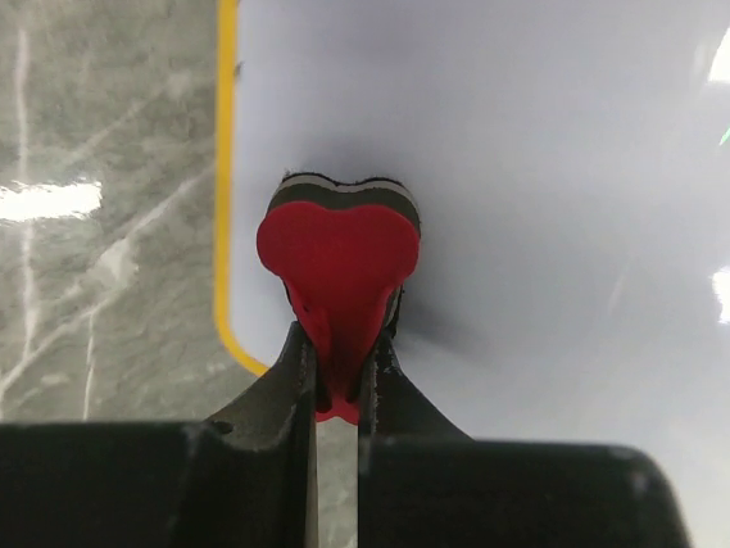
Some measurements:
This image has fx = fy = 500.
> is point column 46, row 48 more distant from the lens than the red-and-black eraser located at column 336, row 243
Yep.
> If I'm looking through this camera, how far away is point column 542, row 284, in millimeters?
Around 140mm.
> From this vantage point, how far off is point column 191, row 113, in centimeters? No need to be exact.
Around 16cm.
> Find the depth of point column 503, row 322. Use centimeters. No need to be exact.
Around 15cm.
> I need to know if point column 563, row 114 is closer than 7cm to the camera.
Nope.
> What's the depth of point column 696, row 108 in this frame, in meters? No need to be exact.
Around 0.11m.
